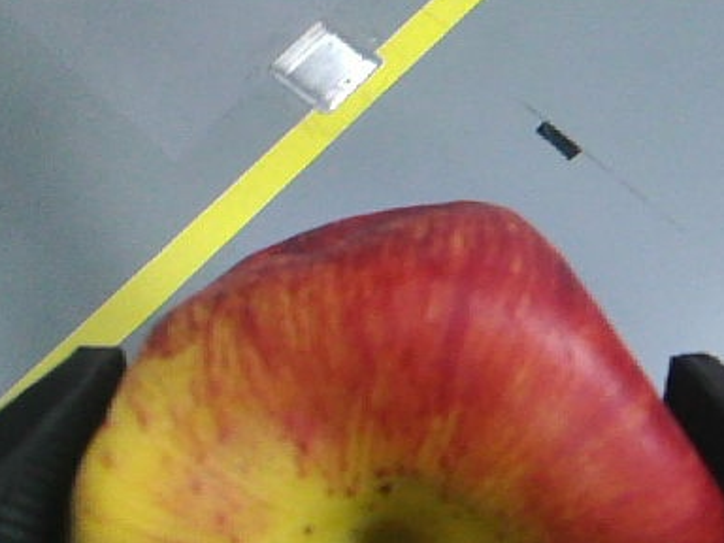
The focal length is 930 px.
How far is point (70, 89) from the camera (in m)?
1.30
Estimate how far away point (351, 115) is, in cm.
126.9
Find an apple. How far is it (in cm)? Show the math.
Position in the image: (389, 451)
Opposite edges: (97, 434), (683, 434)
Apparent size = 683 - 97 = 586 px
Real size ≈ 6.1 cm
Distance from the camera = focal length × real size / apparent size = 930 × 6.1 / 586 = 9.7 cm
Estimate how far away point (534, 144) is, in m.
1.24
